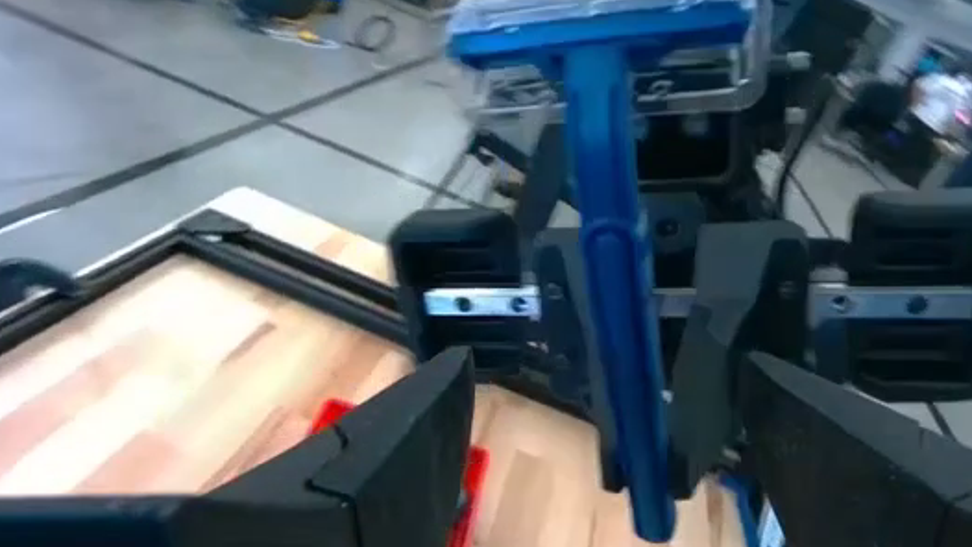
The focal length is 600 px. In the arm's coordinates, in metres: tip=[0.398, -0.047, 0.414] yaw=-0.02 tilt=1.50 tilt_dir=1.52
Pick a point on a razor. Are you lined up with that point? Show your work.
Razor: pixel (614, 209)
Spot straight below the gripper: (609, 373)
Error right in the image ≈ -0.012 m
Error up in the image ≈ 0.001 m
Image right, in the arm's axes = (cos(yaw), sin(yaw)) = (cos(-0.02), sin(-0.02)) = (1.000, -0.020)
Image up, in the arm's axes = (-sin(yaw), cos(yaw)) = (0.020, 1.000)
Move = error right × image right + error up × image up = -0.012 × (1.000, -0.020) + 0.001 × (0.020, 1.000) = (-0.012, 0.001) m
Target = tip + move = (0.398, -0.047) + (-0.012, 0.001) = (0.386, -0.046) m
Length of the move = √((-0.012)² + 0.001²) = 0.012 m
Lined up (within 0.02 m)? 0.012 < 0.02, so yes
